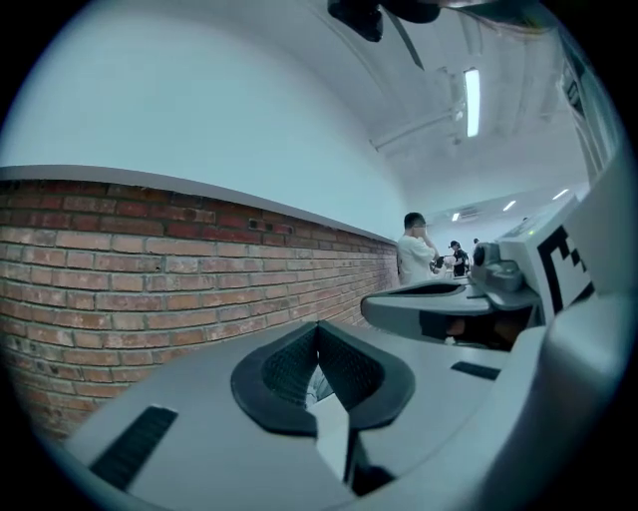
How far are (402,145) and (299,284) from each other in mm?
2891

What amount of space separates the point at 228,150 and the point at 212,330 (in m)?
0.602

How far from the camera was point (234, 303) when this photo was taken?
48.6cm

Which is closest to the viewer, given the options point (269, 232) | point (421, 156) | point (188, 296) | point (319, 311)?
point (188, 296)

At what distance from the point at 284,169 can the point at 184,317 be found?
0.646 m

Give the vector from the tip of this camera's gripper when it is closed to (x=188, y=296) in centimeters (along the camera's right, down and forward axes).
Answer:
(-41.2, 8.8, 27.2)

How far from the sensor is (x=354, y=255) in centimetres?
111.5

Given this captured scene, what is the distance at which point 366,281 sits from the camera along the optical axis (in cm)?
120.4

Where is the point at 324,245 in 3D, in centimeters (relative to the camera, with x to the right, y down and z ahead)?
(4.5, -4.3, 88.5)

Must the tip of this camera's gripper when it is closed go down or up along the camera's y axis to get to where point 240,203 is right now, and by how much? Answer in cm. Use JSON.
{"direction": "up", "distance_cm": 23.2}

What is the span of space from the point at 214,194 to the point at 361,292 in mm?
1099

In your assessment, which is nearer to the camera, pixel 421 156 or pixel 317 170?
pixel 317 170

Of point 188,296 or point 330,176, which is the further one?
point 330,176

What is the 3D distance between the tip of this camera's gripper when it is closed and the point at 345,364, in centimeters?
3.7

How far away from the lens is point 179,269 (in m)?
0.373

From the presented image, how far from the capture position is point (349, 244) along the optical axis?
1086 mm

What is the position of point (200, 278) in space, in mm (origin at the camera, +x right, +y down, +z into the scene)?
(-379, 87, 418)

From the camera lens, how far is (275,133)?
1.781 feet

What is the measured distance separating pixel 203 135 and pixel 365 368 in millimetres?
627

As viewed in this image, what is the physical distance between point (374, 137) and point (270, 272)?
2228mm

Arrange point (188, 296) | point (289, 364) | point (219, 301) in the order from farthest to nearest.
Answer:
point (219, 301), point (188, 296), point (289, 364)

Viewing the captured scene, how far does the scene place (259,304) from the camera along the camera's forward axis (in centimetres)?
55.4

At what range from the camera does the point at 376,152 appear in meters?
1.759

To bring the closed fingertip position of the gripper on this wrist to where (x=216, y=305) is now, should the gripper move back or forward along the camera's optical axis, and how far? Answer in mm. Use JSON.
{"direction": "forward", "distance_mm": 331}

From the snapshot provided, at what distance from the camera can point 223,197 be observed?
0.437 m

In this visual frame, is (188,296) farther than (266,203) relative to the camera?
No

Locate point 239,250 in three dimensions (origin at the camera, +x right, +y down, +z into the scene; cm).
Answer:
(-28.9, -0.9, 53.0)
